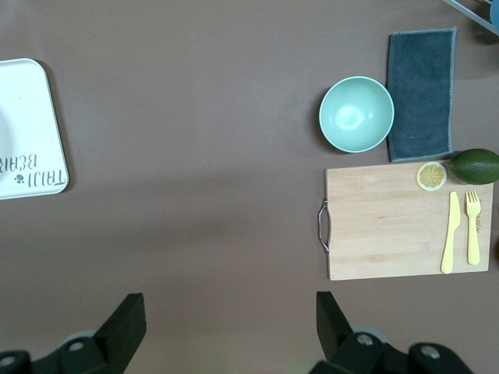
Operator: If the wooden cutting board @ (388, 224) were shoved to the left across the picture, would it head toward the edge or the middle?
Robot: the middle
Operator: Suppose two copies of the wooden cutting board @ (388, 224) slid sideways at the same speed in opposite directions. Which way, left or right, is the one that exits the photo first going?
Robot: right
Operator: Suppose two grippers wait at opposite side edges of the image. Which one, left or right, has the longer reach to the plate @ (33, 171)?
Robot: right
